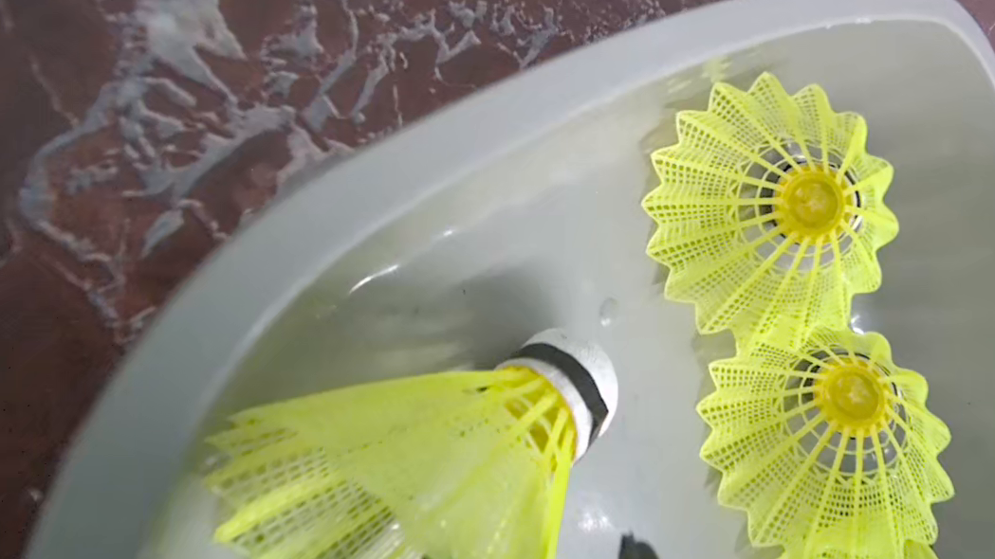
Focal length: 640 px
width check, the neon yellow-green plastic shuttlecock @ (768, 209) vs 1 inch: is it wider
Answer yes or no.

yes

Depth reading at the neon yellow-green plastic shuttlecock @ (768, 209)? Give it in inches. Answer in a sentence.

From the viewpoint of this photo, the neon yellow-green plastic shuttlecock @ (768, 209) is 6.9 inches away.

